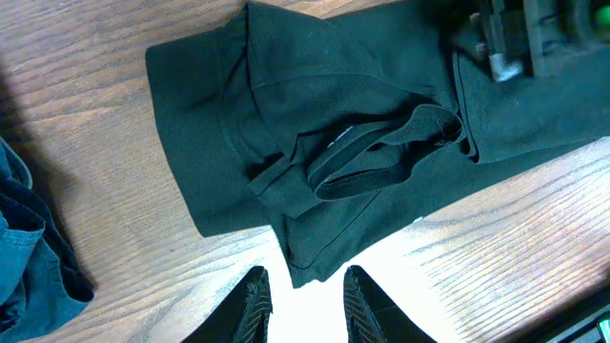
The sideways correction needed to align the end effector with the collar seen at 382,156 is 6.9 centimetres to the right.
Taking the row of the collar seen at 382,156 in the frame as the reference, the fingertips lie below it.
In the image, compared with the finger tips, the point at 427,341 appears lower.
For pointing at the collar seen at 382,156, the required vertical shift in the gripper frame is down.
